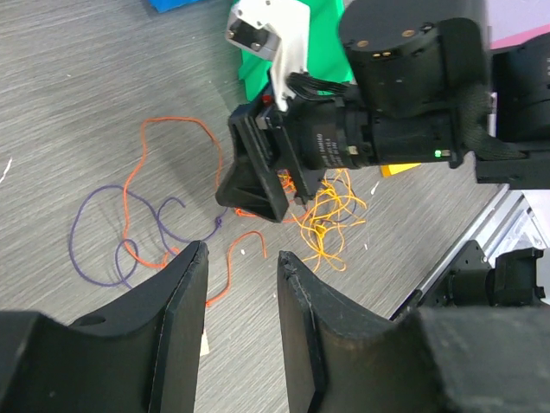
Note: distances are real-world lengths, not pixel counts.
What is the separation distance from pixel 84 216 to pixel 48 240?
0.036m

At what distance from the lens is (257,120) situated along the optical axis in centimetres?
26.4

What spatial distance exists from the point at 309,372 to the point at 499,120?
0.221m

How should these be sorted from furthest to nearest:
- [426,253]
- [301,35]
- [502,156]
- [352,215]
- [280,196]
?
[426,253] → [352,215] → [280,196] → [301,35] → [502,156]

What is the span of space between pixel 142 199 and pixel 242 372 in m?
0.207

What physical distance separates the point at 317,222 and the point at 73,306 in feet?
0.958

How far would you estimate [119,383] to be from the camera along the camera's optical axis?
0.053 m

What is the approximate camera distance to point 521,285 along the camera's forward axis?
470 mm

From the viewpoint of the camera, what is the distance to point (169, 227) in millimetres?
379

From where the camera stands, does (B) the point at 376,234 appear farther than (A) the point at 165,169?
Yes

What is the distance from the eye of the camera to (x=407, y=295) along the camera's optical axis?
539 millimetres

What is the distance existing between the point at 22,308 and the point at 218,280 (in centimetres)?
18.0

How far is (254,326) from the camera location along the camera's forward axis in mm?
405

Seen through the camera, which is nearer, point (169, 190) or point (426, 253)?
point (169, 190)

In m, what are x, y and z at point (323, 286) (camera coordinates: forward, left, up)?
(0.099, -0.013, -0.021)

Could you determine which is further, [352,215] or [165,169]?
[352,215]

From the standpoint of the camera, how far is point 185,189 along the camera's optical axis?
397 millimetres

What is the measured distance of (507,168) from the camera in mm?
221

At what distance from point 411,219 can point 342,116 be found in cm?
35.8

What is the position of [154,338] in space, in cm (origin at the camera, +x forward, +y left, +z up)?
(6.0, 2.0, -2.2)

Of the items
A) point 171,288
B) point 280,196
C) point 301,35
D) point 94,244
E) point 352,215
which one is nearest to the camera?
point 171,288

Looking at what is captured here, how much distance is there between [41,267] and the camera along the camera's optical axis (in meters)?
0.311

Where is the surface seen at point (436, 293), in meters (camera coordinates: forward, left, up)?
(0.559, -0.233, -0.127)
